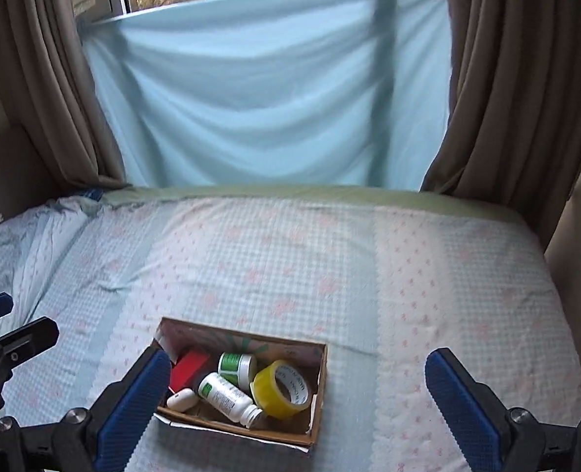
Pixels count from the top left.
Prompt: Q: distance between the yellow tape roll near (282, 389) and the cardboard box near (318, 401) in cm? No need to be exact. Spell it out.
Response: Eight centimetres

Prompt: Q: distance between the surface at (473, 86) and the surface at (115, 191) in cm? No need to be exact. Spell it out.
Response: One hundred twenty-seven centimetres

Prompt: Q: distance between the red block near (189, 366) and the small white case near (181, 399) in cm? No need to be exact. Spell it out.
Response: Seven centimetres

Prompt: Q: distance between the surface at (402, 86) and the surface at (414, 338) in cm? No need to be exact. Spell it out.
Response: Seventy-five centimetres

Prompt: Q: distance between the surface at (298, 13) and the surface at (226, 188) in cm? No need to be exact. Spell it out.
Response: Sixty-one centimetres

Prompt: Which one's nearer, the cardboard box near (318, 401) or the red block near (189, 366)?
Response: The cardboard box

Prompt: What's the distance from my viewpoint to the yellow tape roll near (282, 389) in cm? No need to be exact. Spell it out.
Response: Forty-five centimetres

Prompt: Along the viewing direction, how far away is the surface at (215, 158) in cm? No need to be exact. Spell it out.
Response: One hundred fifteen centimetres

